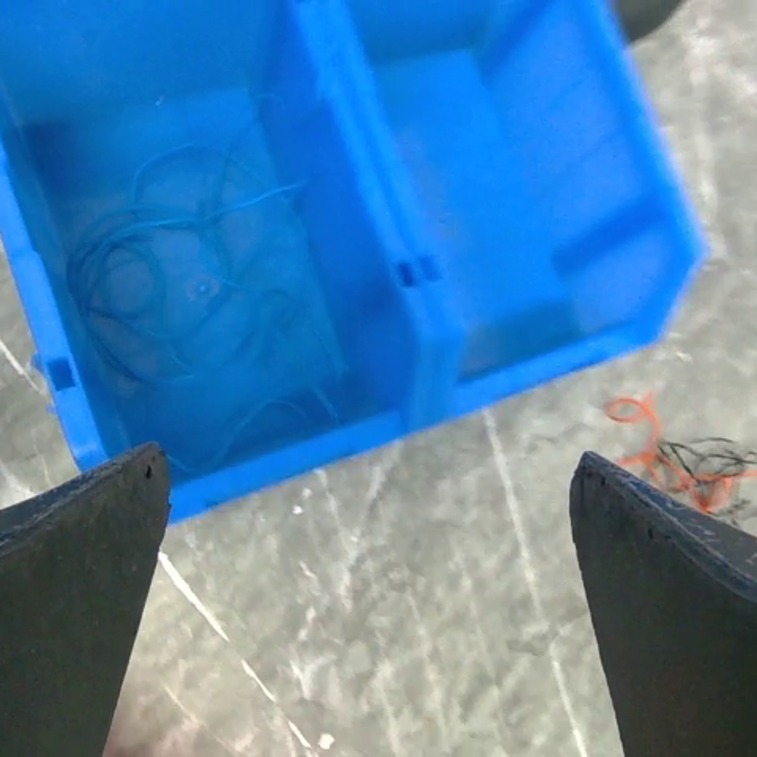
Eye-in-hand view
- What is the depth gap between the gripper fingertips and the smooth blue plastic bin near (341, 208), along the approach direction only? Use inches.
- 7.4 in
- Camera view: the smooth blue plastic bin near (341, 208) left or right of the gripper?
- Left
